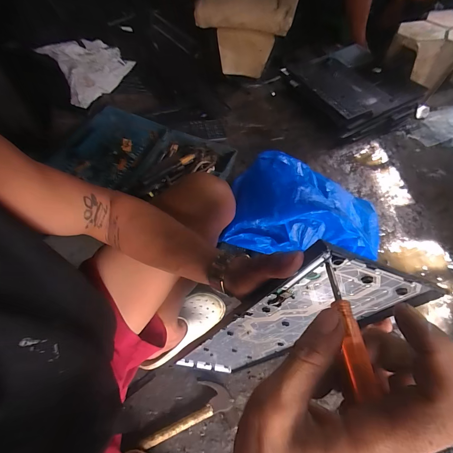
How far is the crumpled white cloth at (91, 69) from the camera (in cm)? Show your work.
Edge pixels: (45, 45), (87, 107)
True size ~ 33.1 cm
Size in the image = sqrt((87 - 45)**2 + (107 - 45)**2) = 75 px
Focal length ~ 270 px
Depth = focal length * true size / size in the image = 270 * 33.1 / 75 = 119.2 cm
